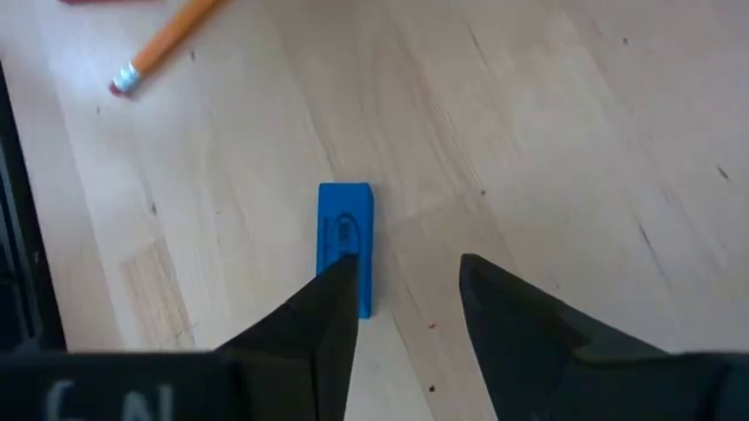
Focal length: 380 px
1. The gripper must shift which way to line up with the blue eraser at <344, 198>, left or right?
Left, as far as I can tell.
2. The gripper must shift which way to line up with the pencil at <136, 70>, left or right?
Left, as far as I can tell.
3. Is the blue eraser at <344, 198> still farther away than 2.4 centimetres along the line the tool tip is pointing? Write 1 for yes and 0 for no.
1
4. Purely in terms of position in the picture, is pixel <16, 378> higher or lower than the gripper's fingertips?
In the picture, pixel <16, 378> appears lower than the gripper's fingertips.
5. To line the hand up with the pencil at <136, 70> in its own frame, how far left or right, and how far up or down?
You'd move 5.2 inches to the left and 2.1 inches up.
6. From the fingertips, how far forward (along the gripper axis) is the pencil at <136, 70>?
4.3 inches from the fingertips.
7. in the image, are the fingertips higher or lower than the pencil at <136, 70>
The fingertips are lower in the image.
